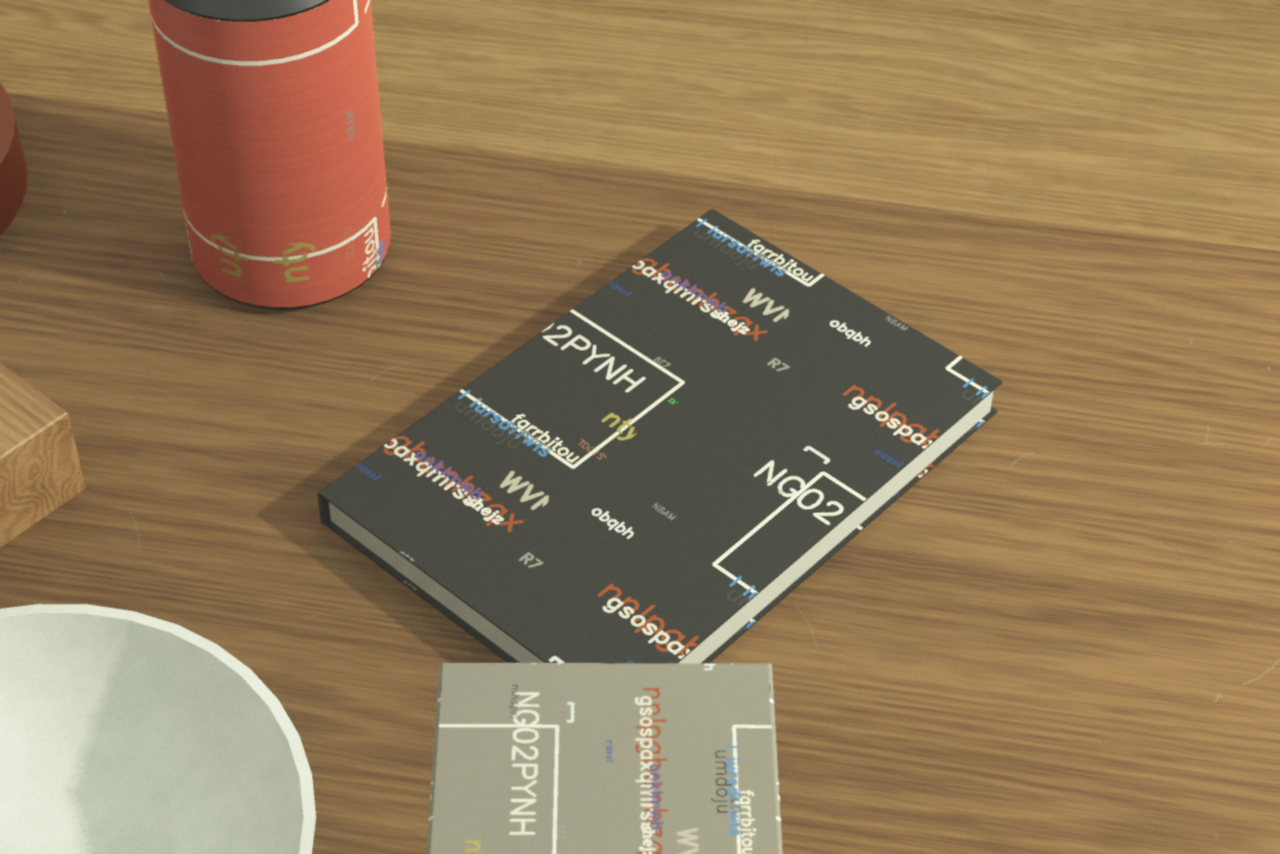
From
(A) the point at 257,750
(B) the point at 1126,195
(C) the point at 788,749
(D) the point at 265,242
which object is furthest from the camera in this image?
(B) the point at 1126,195

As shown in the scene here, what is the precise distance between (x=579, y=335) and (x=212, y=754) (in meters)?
0.191

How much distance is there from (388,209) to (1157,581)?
0.909 ft

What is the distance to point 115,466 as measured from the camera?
717 mm

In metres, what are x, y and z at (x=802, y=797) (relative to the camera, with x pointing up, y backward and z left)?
(-0.100, -0.635, -0.044)

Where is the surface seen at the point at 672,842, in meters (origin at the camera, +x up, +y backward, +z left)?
(-0.076, -0.432, -0.006)

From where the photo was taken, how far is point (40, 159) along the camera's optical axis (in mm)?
819

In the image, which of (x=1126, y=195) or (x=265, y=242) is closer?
(x=265, y=242)

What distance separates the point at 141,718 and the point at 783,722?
17.4cm

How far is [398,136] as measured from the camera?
2.184m

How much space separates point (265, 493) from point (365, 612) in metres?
0.057

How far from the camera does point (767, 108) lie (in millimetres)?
2219

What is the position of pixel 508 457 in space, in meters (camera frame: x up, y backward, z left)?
(-0.009, -0.703, 0.039)

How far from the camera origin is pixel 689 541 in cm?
68.0

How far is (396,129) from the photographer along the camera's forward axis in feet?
7.189

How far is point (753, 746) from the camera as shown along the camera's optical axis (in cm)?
44.7

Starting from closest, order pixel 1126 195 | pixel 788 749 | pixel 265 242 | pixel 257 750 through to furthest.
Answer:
pixel 257 750 → pixel 788 749 → pixel 265 242 → pixel 1126 195

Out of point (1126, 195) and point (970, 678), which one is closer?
point (970, 678)

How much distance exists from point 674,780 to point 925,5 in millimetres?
1975

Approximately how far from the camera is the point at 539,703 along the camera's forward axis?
0.454m

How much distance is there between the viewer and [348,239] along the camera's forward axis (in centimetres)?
75.2

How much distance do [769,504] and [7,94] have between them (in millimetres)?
310
